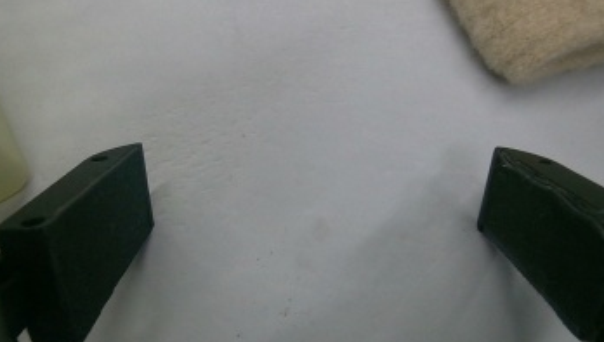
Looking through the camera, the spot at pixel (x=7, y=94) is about 11.3 cm away.
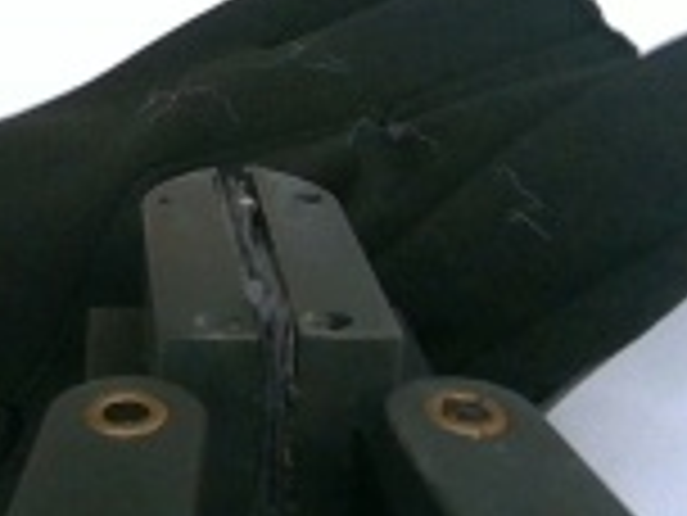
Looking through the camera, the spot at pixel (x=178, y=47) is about 17.4 cm away.
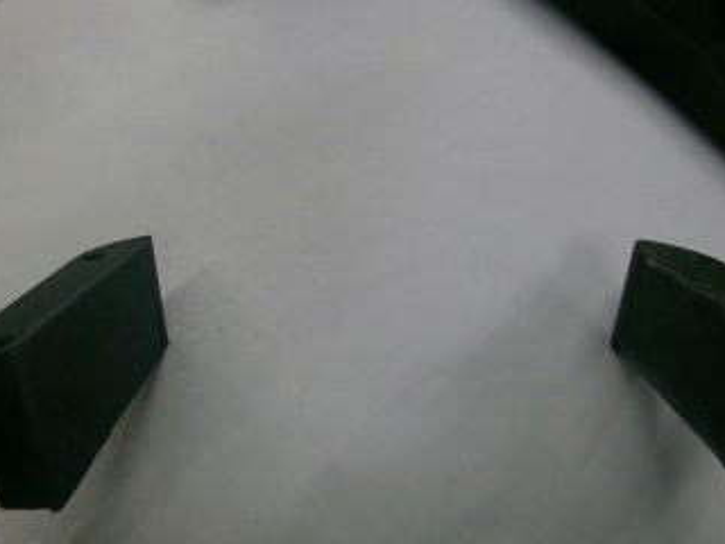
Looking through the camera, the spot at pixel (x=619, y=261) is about 10.8 cm away.
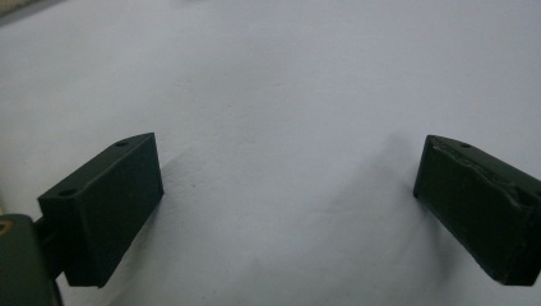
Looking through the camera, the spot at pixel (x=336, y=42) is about 13.0 cm away.
